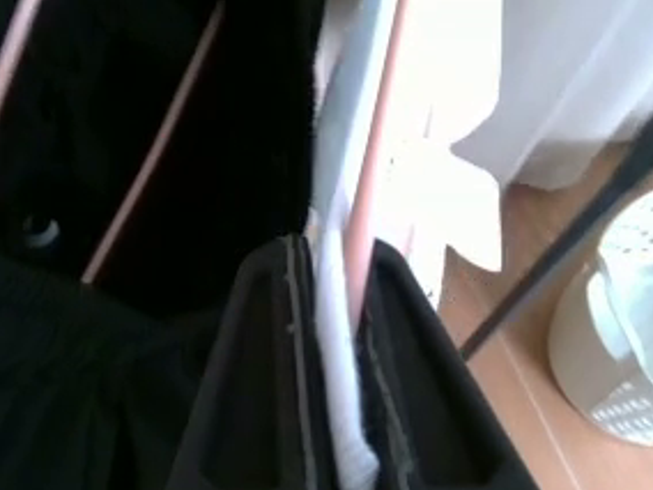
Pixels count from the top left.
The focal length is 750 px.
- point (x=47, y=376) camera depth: 22.7 cm
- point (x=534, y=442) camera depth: 129.3 cm
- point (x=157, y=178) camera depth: 34.0 cm
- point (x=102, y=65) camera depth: 28.6 cm
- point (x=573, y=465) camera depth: 128.2 cm
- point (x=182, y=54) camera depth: 32.6 cm
